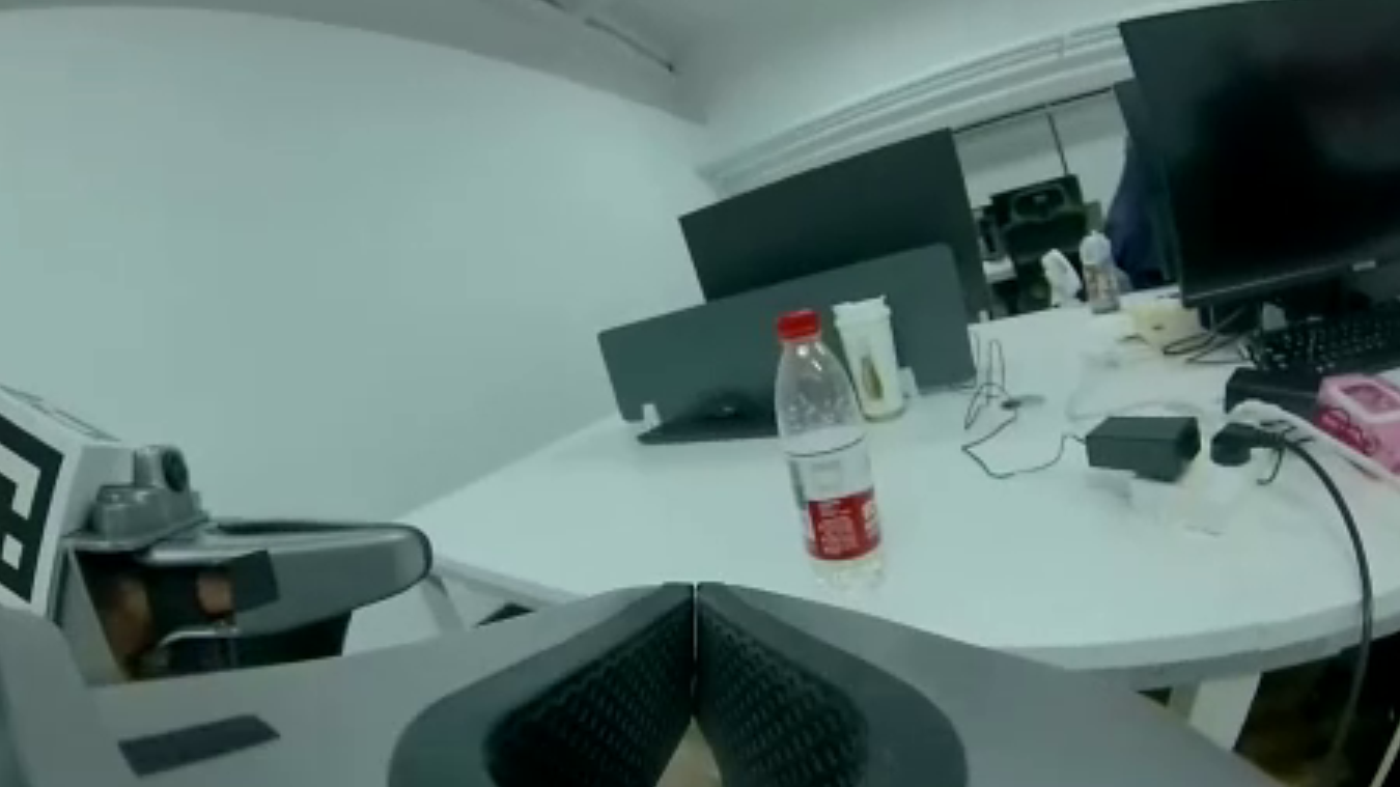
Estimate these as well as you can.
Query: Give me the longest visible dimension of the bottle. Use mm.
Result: Approx. 199 mm
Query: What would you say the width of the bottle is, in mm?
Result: Approx. 60 mm
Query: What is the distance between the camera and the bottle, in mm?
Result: Approx. 330 mm
